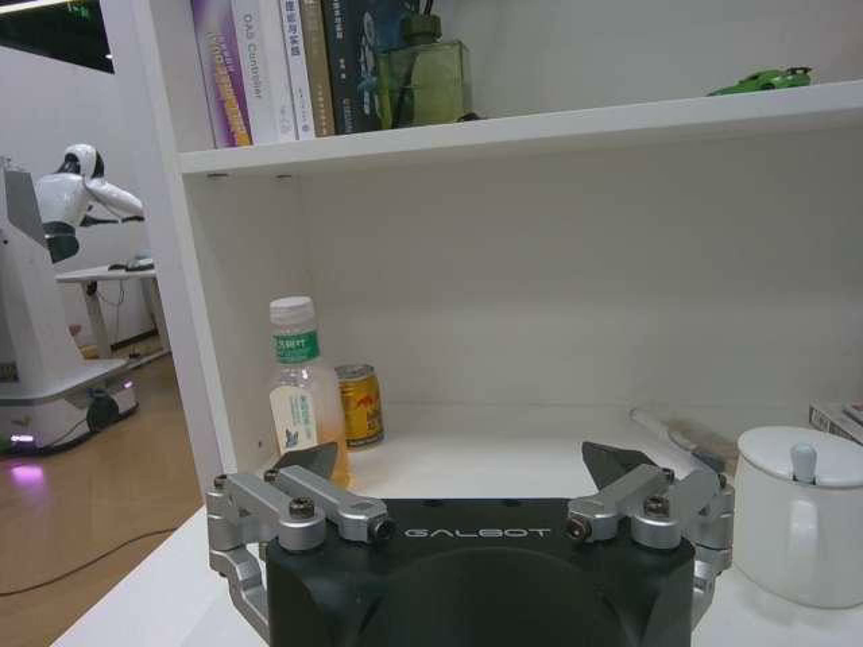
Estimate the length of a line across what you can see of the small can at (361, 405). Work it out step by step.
True size ≈ 9.6 cm
Opposite edges: (355, 365), (367, 445)
Size in pixels = √((367 - 355)² + (445 - 365)²) = 81 px
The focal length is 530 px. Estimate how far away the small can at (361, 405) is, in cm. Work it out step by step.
Depth = focal length × true size / size in pixels = 530 × 9.6 / 81 = 62.8 cm
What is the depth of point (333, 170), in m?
0.611
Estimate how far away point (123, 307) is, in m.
4.087
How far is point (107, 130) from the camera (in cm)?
401.9
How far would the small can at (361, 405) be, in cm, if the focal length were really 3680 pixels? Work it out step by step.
Depth = focal length × true size / size in pixels = 3680 × 9.6 / 81 = 436.1 cm
